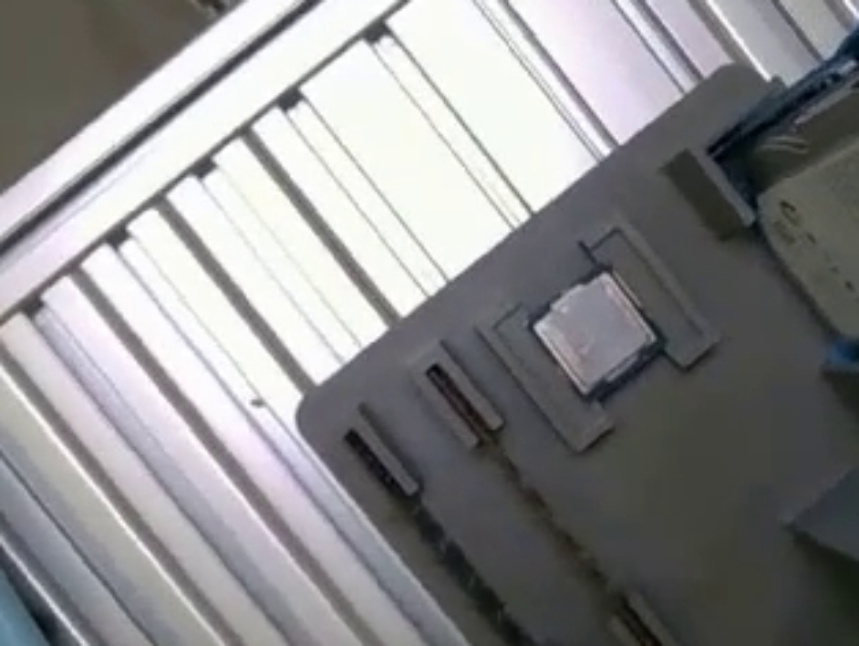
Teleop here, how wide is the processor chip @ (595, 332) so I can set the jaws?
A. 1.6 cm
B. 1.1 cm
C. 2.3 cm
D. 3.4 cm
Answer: D. 3.4 cm
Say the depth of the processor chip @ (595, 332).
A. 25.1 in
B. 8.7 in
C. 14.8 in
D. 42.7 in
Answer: C. 14.8 in
